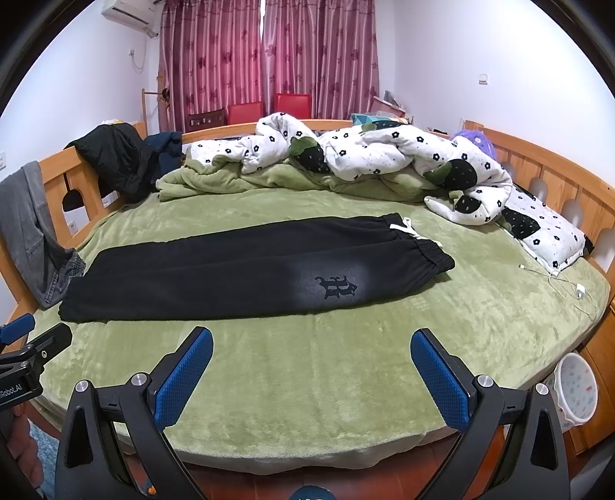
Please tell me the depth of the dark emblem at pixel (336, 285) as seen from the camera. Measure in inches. Maybe 16.9 inches.
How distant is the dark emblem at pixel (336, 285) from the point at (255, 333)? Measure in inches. Roughly 6.6 inches.
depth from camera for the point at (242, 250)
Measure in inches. 21.5 inches.
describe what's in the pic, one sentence A wide-angle view of a bed with a green cover, with black pants laid flat across it, a bunched-up patterned quilt behind them, and two dark gripper fingers with blue pads in the foreground.
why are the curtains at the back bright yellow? They aren't yellow, they're a pinkish-red with a darker pattern.
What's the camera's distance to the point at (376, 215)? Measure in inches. The camera is 28.4 inches from the point at (376, 215).
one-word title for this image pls Bedroom
